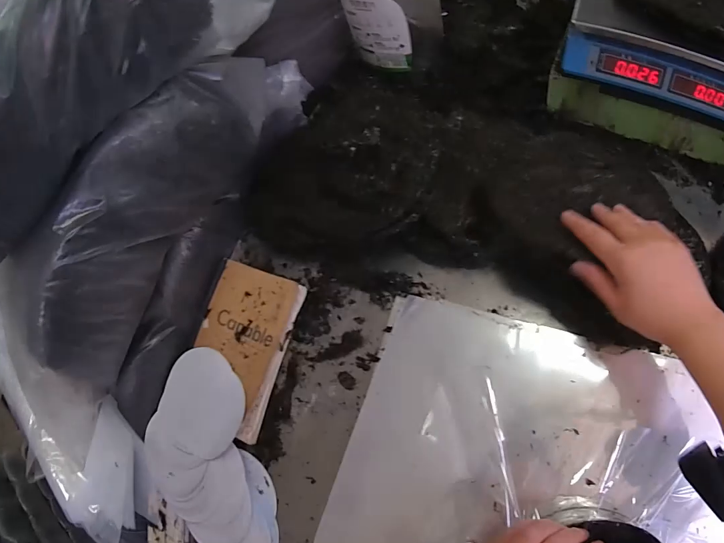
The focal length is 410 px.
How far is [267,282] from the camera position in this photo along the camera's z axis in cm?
52.3

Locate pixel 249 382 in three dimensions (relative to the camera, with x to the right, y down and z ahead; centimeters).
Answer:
(-14.3, 13.0, 47.8)

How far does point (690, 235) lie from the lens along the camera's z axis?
35.7cm

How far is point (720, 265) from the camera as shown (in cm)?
34.4

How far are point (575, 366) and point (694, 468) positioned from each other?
17.8 centimetres

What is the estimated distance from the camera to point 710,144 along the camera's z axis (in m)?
0.380

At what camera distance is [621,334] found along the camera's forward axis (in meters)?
0.367

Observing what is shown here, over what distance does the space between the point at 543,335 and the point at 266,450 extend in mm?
357

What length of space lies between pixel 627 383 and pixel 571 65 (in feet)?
1.179

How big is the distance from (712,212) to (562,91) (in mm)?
264

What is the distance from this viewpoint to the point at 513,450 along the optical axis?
0.344 metres

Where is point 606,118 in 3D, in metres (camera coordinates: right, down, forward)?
(0.315, -0.214, 0.455)

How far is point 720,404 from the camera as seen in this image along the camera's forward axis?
0.206m

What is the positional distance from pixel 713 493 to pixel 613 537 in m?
0.147

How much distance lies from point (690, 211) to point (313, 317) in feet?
1.650

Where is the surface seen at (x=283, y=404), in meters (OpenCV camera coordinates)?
(-0.103, 0.157, 0.481)

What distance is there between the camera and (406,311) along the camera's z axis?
459 mm

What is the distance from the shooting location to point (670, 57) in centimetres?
30.6
